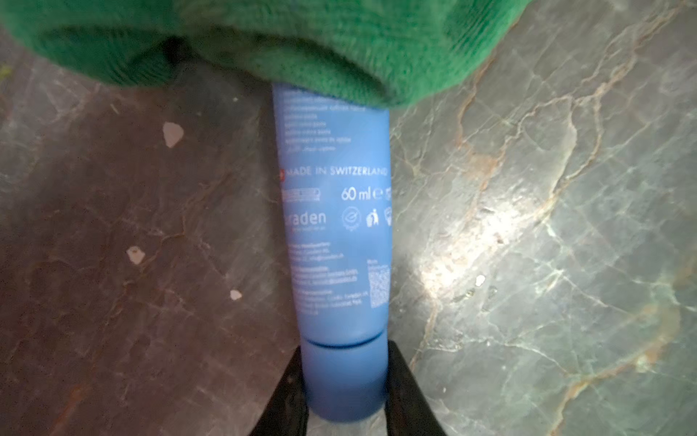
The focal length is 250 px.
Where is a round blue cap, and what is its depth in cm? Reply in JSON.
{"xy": [345, 373], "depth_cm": 6.9}
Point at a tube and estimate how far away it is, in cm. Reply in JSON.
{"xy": [332, 135], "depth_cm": 6.9}
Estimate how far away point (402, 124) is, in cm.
8.9
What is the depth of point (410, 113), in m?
0.09
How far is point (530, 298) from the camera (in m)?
0.09
